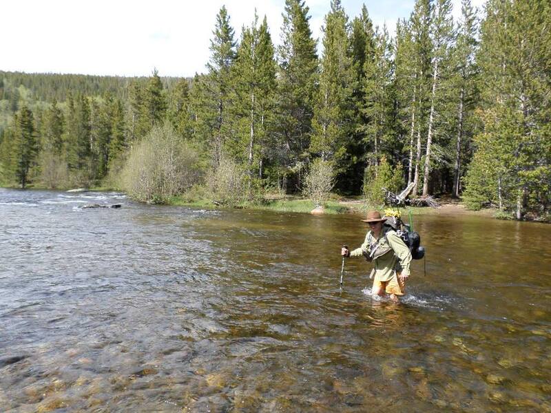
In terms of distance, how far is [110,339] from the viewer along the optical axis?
5.96 m

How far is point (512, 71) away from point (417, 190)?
14.0 m

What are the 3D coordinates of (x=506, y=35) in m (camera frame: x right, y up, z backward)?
(16.07, 11.90, -26.22)

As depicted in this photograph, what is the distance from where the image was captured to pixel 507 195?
94.2ft

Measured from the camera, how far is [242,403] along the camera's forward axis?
437 cm

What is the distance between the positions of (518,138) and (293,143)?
21829 mm

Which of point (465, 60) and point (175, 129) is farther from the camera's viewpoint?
point (175, 129)

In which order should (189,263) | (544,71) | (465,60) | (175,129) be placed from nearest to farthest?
(189,263) → (544,71) → (465,60) → (175,129)

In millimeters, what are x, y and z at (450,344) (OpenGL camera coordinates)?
(2824, -2234, -6098)

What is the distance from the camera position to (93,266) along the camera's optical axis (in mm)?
10766

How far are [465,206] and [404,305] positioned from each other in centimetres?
2923

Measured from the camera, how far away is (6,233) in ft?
53.5

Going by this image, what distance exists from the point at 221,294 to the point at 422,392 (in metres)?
4.97

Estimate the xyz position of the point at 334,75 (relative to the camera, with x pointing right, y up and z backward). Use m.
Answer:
(5.79, 12.90, -37.06)

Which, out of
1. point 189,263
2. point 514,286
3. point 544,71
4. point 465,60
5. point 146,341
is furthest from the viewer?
point 465,60

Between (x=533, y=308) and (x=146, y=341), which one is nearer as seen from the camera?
(x=146, y=341)

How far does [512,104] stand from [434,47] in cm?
1390

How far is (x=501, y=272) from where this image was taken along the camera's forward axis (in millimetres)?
11172

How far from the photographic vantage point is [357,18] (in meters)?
46.5

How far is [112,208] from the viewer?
28.8m

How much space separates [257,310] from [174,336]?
1.89m

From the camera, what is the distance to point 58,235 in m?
16.1

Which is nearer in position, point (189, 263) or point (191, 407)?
point (191, 407)
